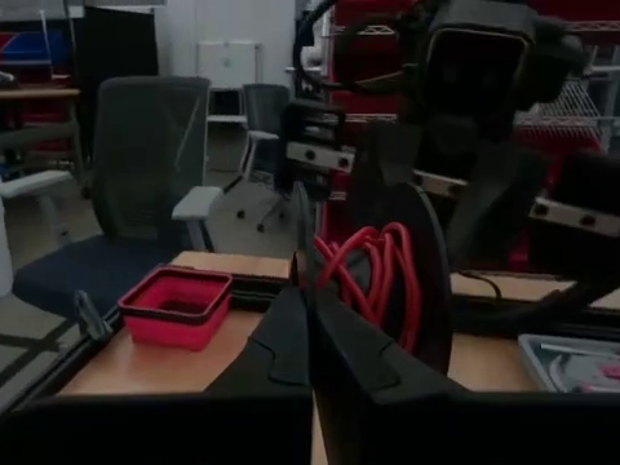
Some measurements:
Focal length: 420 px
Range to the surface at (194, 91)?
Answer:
1331 mm.
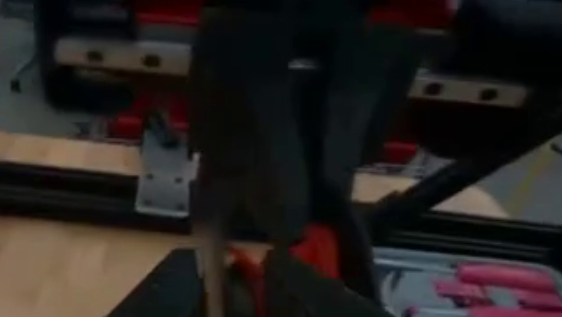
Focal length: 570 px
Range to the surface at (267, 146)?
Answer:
166 mm.
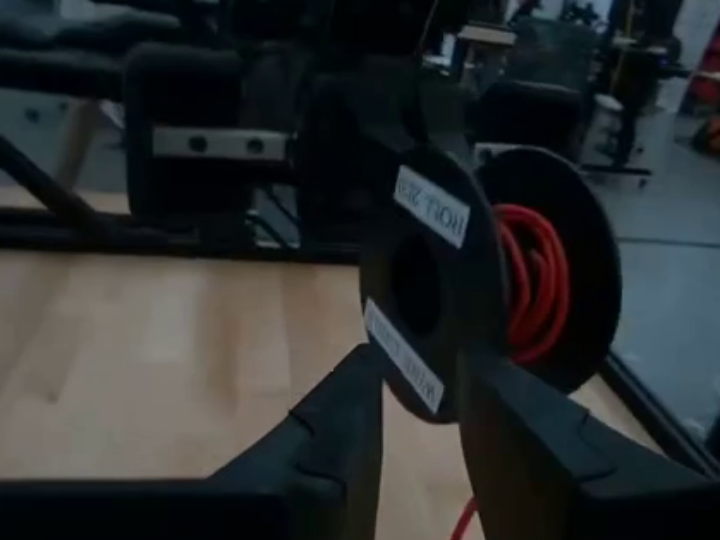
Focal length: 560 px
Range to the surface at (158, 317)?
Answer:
526 mm.
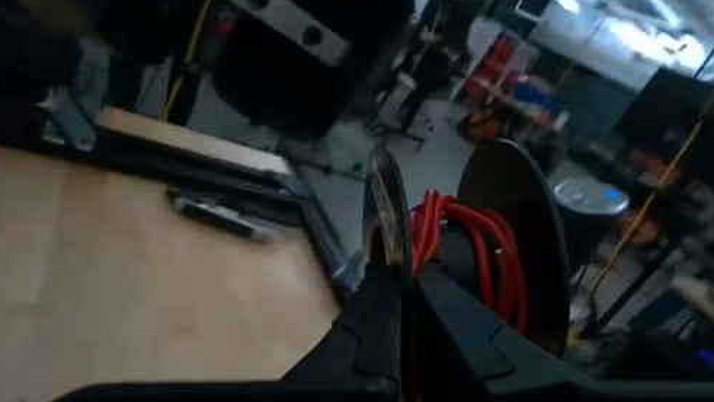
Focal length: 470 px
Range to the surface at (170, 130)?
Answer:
719 mm.
